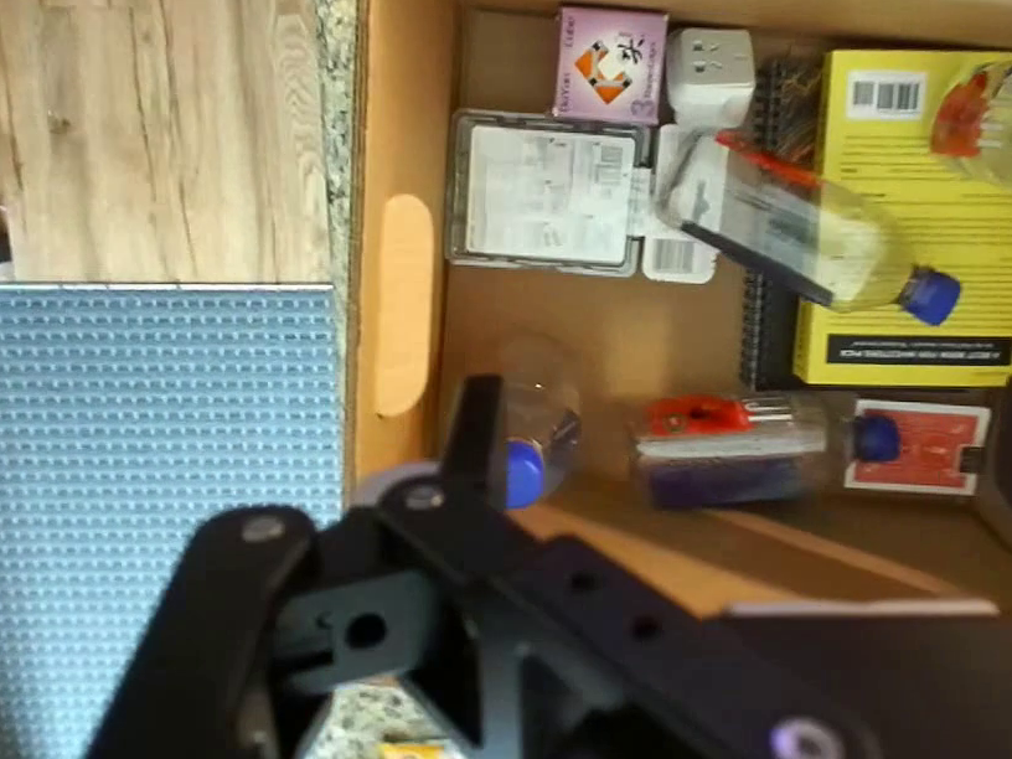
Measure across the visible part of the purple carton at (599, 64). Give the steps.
Physical span ≈ 5.9 cm
Opposite edges: (558, 61), (661, 69)
Apparent span = sqrt((661 - 558)^2 + (69 - 61)^2) = 103 px
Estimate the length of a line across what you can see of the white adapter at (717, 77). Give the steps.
Physical span ≈ 5.3 cm
Opposite edges: (665, 77), (754, 77)
Apparent span = 754 - 665 = 89 px
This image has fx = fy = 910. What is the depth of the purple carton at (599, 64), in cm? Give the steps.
Depth = focal length * physical span / apparent span = 910 * 5.9 / 103 = 52.1 cm
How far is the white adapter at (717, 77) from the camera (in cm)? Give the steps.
Depth = focal length * physical span / apparent span = 910 * 5.3 / 89 = 54.2 cm
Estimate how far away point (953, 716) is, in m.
0.083
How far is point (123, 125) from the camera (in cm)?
143.6
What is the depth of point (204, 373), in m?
1.537
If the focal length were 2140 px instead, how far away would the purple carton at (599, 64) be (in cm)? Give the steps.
Depth = focal length * physical span / apparent span = 2140 * 5.9 / 103 = 122.6 cm
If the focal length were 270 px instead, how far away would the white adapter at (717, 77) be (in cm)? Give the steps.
Depth = focal length * physical span / apparent span = 270 * 5.3 / 89 = 16.1 cm
